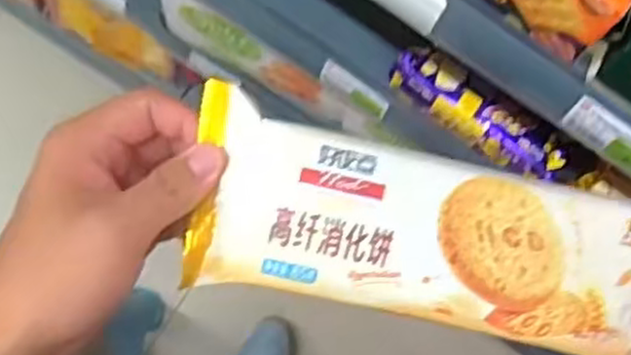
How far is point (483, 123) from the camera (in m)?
0.719
